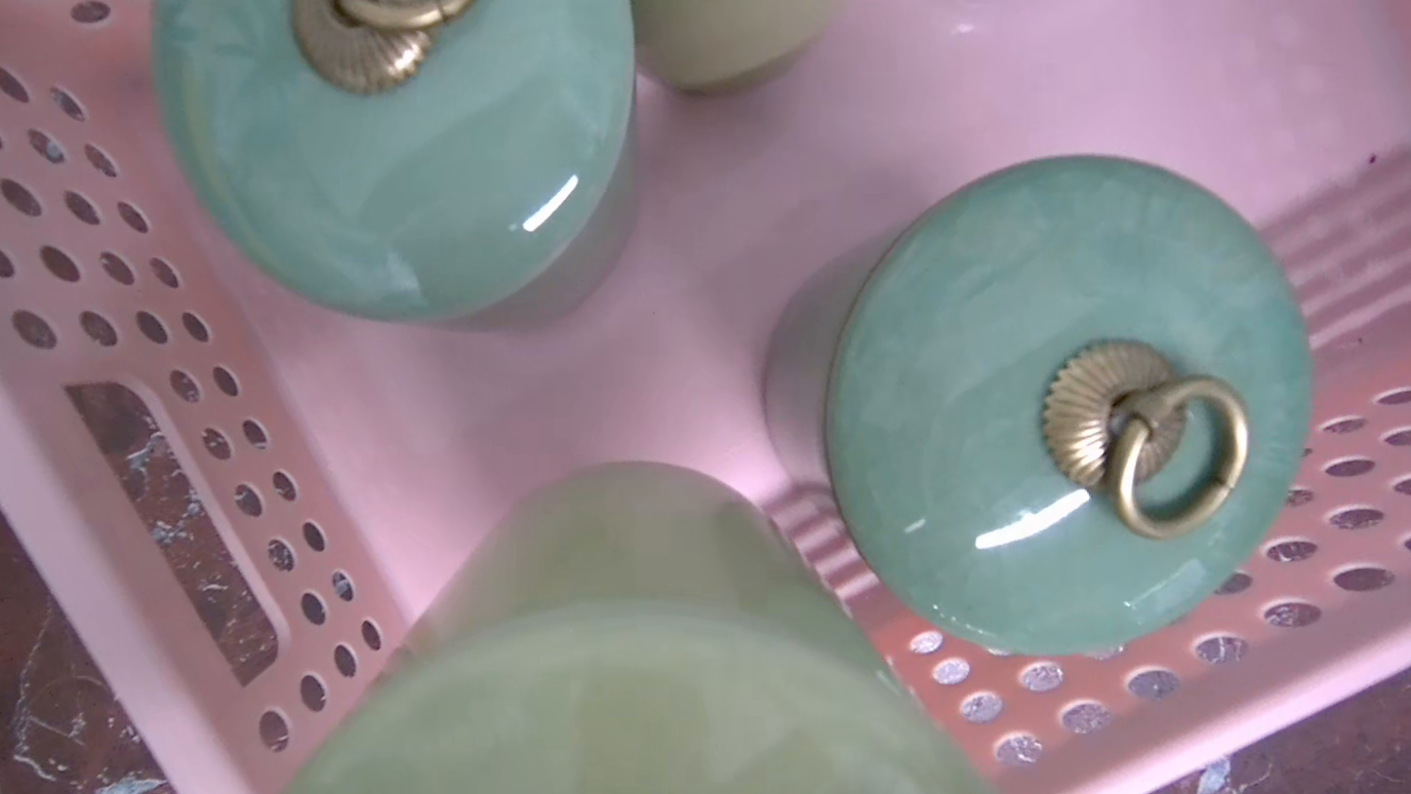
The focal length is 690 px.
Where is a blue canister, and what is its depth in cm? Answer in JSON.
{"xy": [393, 54], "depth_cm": 10.1}
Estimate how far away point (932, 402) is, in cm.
11.1
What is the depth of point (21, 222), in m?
0.145
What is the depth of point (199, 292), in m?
0.189
